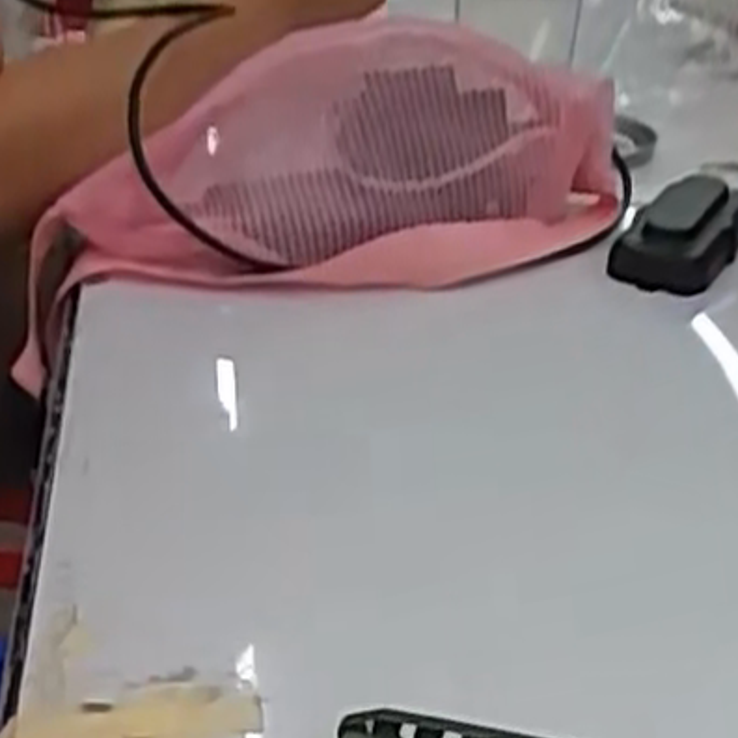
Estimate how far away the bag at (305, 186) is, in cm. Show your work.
Edge pixels: (30, 248), (613, 97)
Real span ≈ 30.6 cm
Span in pixels = √((613 - 30)² + (248 - 97)²) = 602 px
Focal length ≈ 1400 px
Distance from the camera = focal length · real span / span in pixels = 1400 · 30.6 / 602 = 71.2 cm
